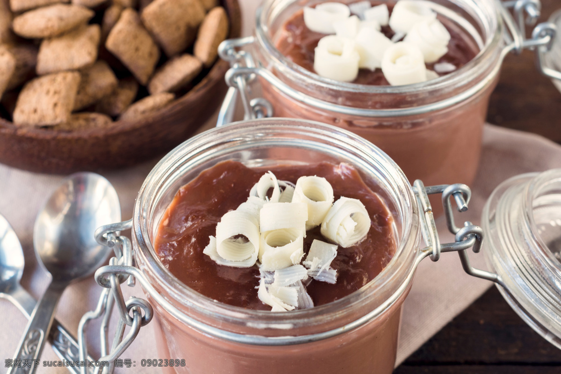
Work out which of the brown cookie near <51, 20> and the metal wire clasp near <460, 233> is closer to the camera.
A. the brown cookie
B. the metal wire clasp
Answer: B
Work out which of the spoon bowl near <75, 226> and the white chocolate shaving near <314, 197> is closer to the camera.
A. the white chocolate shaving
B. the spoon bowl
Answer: A
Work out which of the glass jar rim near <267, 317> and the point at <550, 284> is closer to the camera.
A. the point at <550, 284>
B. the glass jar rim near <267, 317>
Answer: B
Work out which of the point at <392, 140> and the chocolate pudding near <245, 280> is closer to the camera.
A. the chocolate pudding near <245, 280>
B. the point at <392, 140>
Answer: A
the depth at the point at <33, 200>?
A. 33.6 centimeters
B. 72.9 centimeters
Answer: A
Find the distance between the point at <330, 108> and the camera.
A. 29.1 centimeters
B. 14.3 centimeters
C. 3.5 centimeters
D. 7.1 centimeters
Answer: A
